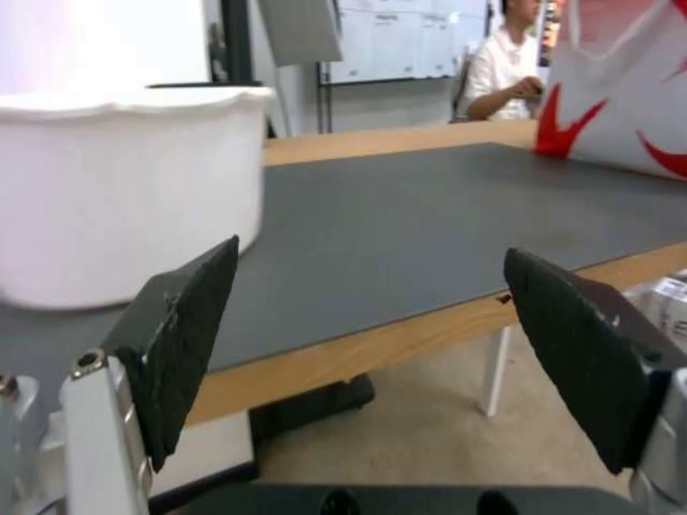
The camera is separated from the surface at column 295, row 104 by 115.5 inches.
Looking through the camera, the bowl seen at column 122, row 193 is about 8.5 inches away.
The depth of the surface at column 573, row 66 is 19.5 inches.
The depth of the surface at column 382, row 56 is 115.1 inches.
Relative to the camera, the surface at column 433, row 450 sits at a depth of 45.8 inches.
The camera is separated from the surface at column 456, row 312 by 10.1 inches.
In this photo, of the surface at column 426, row 62 and the surface at column 365, row 157, the more distant one is the surface at column 426, row 62.
